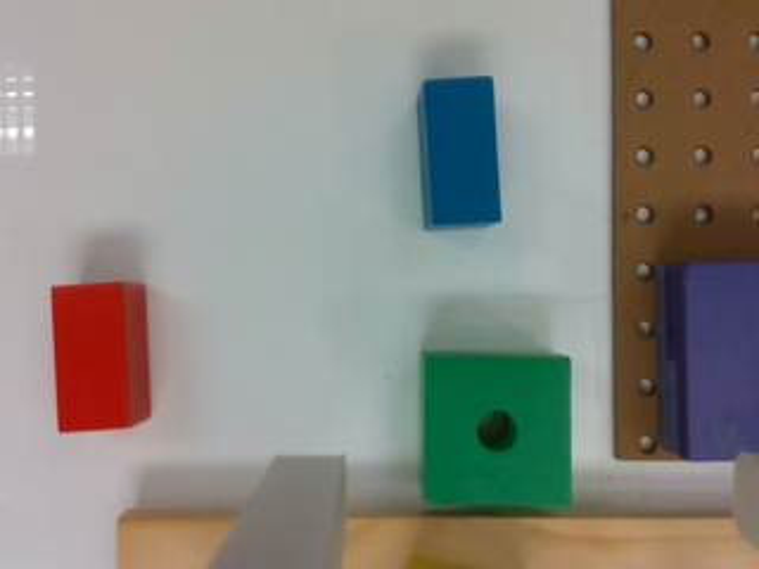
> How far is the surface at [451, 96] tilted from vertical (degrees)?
About 89 degrees.
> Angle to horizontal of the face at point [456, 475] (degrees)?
About 2 degrees.
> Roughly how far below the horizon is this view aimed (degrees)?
About 90 degrees.
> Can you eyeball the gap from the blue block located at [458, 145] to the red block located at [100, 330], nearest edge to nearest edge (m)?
About 0.12 m.
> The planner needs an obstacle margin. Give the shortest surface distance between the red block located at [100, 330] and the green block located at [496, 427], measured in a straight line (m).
About 0.12 m.
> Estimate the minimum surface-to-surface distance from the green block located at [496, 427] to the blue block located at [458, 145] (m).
About 0.05 m.
